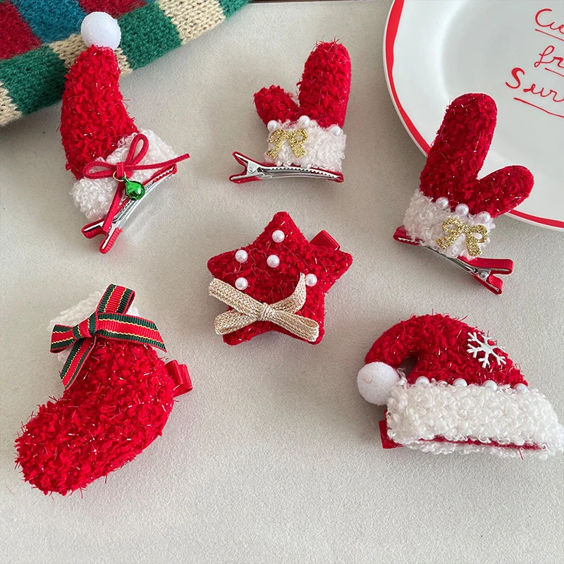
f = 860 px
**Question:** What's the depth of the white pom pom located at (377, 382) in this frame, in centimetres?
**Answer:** 33.9 cm

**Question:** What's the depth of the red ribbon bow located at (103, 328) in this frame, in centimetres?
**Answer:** 33.2 cm

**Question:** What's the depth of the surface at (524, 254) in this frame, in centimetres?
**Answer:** 37.4 cm

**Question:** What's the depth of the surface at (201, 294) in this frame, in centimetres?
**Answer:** 36.9 cm

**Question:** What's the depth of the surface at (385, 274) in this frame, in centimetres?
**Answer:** 37.2 cm

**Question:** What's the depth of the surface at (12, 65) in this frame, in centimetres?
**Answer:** 37.6 cm

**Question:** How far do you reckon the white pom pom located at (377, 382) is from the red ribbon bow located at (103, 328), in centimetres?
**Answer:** 10.9 cm

